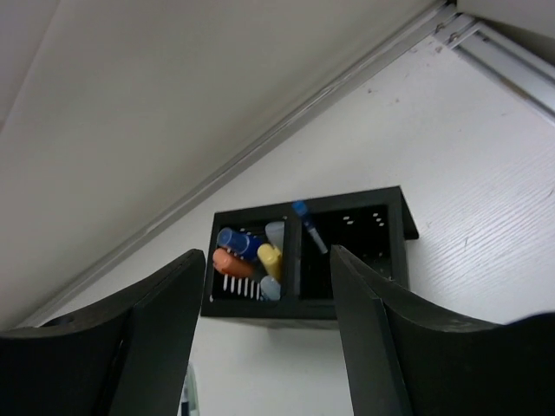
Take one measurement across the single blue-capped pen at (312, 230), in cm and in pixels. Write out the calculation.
True size ~ 5.7 cm
Endpoints: (296, 201), (326, 253)
Size in the image = sqrt((326 - 296)**2 + (253 - 201)**2) = 60 px
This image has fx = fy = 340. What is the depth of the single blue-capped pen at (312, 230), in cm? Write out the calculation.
Distance = focal length * true size / size in the image = 340 * 5.7 / 60 = 32.3 cm
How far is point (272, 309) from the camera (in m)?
0.29
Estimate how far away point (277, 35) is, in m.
0.44
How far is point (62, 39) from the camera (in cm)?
34.3
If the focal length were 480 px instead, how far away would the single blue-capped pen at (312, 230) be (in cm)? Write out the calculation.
Distance = focal length * true size / size in the image = 480 * 5.7 / 60 = 45.6 cm
